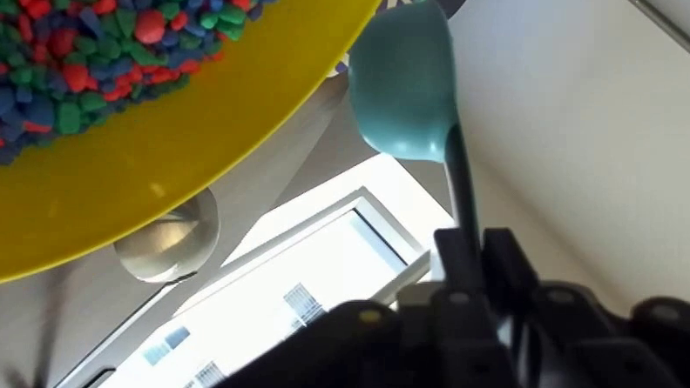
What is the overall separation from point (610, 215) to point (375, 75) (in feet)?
4.95

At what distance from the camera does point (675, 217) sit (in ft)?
4.78

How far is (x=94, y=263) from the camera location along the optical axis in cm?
41.9

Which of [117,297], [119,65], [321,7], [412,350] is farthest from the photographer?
[117,297]

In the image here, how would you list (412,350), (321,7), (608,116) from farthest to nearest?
1. (608,116)
2. (321,7)
3. (412,350)

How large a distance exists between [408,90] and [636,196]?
4.839 feet

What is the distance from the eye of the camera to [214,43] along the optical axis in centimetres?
22.1

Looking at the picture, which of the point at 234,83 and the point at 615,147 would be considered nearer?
the point at 234,83

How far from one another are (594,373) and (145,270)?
12.06 inches

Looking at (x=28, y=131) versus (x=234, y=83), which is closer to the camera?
(x=28, y=131)

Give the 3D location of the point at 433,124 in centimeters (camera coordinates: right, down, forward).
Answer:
(2.6, -2.0, 18.4)

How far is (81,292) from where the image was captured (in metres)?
0.44

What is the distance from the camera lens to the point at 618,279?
1580mm

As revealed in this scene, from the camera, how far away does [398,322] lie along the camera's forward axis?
12.0 cm

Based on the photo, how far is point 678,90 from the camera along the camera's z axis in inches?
54.62

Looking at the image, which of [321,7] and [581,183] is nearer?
[321,7]

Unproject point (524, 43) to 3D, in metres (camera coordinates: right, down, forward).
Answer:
(0.455, -0.384, 1.607)

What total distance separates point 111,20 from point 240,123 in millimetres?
66

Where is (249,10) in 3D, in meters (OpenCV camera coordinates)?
(-0.031, -0.061, 0.211)

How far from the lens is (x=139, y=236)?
1.173 ft

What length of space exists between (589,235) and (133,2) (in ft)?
5.18

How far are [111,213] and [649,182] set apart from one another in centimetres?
148.3

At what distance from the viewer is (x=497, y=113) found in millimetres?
1696
